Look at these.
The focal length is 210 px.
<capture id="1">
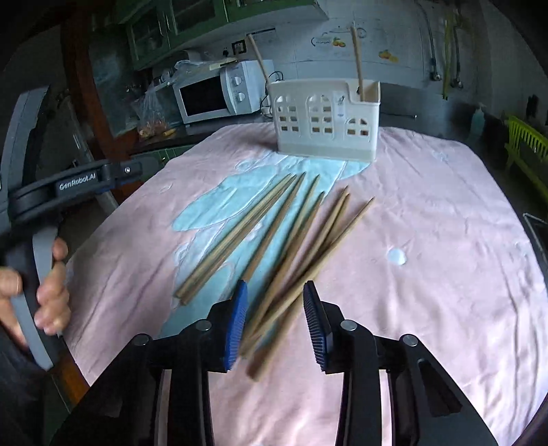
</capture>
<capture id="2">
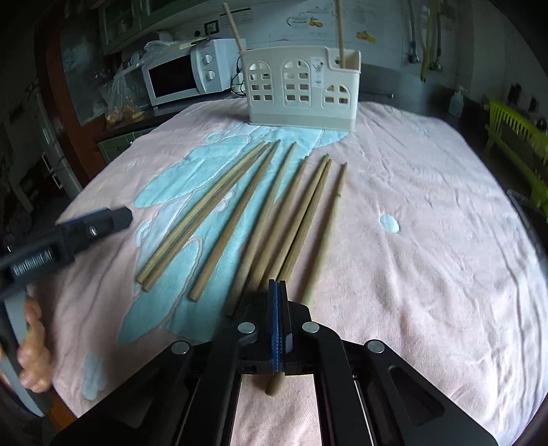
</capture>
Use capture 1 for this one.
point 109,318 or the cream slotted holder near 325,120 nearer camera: point 109,318
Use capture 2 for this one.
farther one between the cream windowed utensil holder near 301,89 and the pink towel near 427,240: cream windowed utensil holder
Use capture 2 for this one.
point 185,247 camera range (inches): 6.9
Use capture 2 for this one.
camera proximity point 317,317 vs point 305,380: point 305,380
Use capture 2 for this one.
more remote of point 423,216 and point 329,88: point 329,88
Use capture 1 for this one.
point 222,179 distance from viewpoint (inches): 13.9
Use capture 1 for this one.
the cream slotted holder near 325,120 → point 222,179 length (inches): 8.0
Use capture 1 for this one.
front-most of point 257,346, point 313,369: point 313,369
